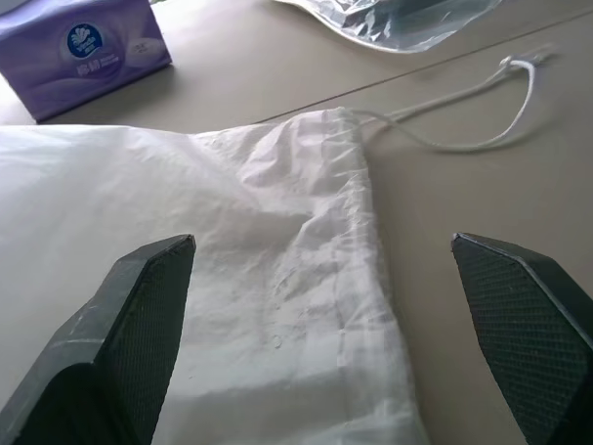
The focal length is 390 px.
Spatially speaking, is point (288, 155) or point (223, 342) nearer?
point (223, 342)

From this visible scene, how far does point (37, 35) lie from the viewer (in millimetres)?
263

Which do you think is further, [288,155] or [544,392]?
[288,155]

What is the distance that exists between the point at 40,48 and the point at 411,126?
0.849 feet

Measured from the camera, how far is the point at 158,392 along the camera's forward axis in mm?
73

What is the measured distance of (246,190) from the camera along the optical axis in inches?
6.97

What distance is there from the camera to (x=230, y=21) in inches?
14.56

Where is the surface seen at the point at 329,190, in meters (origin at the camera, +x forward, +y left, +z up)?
(0.166, -0.014, 0.014)

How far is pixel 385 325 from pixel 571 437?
55 millimetres

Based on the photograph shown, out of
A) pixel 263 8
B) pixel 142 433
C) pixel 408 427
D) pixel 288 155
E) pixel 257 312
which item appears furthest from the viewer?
pixel 263 8

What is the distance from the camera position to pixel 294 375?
0.354ft

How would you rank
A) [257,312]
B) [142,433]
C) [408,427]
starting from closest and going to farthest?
[142,433] → [408,427] → [257,312]

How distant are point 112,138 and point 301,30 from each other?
0.639 ft

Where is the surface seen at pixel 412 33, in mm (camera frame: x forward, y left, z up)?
(281, -84, 137)

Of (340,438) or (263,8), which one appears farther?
(263,8)

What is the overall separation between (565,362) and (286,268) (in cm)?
9.5

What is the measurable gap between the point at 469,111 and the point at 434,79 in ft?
0.15

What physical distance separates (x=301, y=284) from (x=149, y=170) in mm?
100

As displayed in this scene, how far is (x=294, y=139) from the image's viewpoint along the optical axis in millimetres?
193

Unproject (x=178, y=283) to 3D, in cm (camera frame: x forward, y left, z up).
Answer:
(8.8, 2.7, -1.4)

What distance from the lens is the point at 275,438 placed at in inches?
3.91

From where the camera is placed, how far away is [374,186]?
18.5 cm

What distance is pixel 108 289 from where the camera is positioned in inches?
2.66
